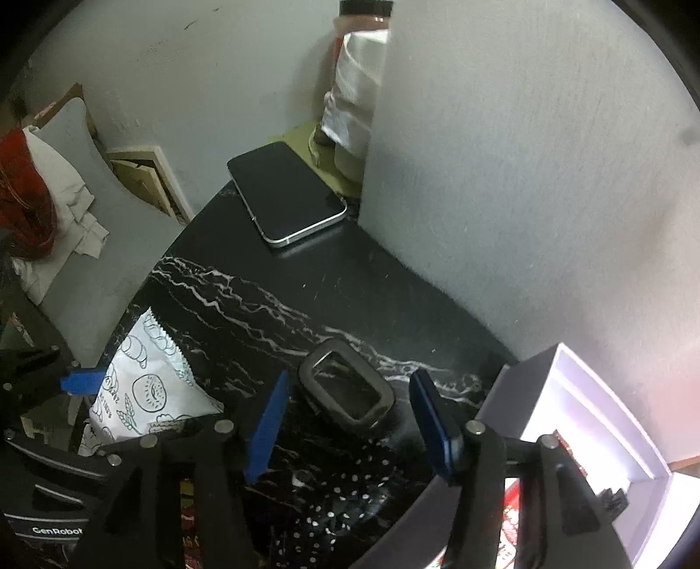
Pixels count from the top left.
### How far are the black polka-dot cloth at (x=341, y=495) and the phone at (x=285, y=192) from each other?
230 mm

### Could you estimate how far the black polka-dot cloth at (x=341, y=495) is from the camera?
121 mm

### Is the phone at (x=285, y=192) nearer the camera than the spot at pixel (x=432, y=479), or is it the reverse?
The spot at pixel (x=432, y=479)

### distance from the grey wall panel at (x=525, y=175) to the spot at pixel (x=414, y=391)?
114 mm

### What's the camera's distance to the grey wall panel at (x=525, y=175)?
101 mm

